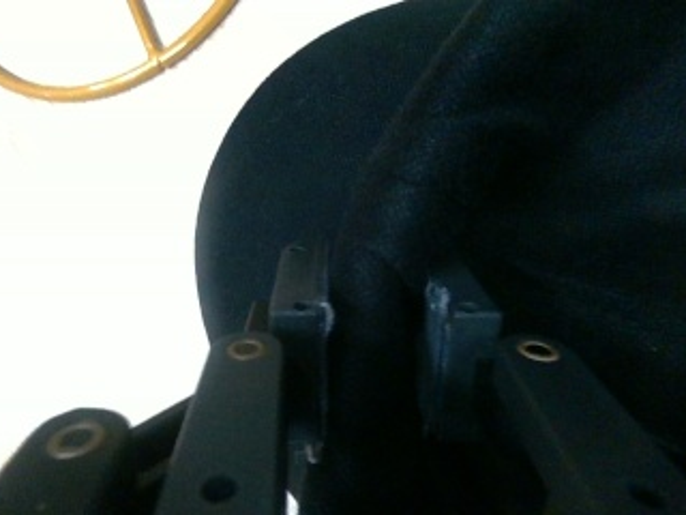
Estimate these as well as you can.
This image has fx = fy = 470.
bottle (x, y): not in this picture
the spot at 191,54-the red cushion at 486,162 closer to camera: not found
